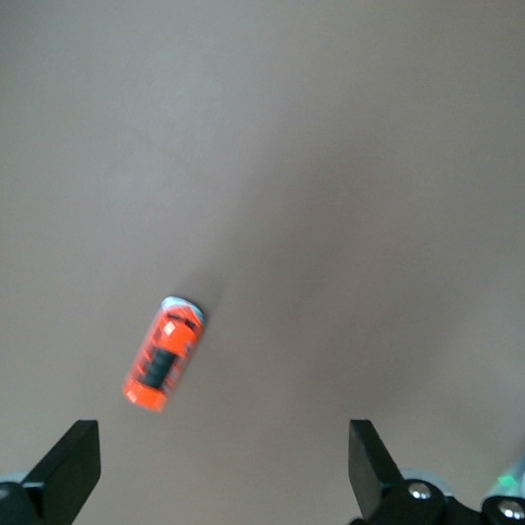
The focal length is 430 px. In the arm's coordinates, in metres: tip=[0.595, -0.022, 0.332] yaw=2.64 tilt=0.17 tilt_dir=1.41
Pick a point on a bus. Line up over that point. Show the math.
Bus: pixel (163, 353)
Going straight down, the gripper lands at: (224, 248)
Gap right in the picture: about -0.072 m
Gap up in the picture: about -0.107 m
Picture right, in the arm's axes = (cos(yaw), sin(yaw)) = (cos(2.64), sin(2.64)) = (-0.877, 0.481)
Picture up, in the arm's axes = (-sin(yaw), cos(yaw)) = (-0.481, -0.877)
Move = gap right * picture right + gap up * picture up = -0.072 * (-0.877, 0.481) + (-0.107) * (-0.481, -0.877) = (0.115, 0.059) m
New position = tip + move = (0.595, -0.022) + (0.115, 0.059) = (0.710, 0.037) m
Distance to move = sqrt(0.115^2 + 0.059^2) = 0.129 m
Lined up before the move (within 0.02 m)? 0.129 >= 0.02, so no
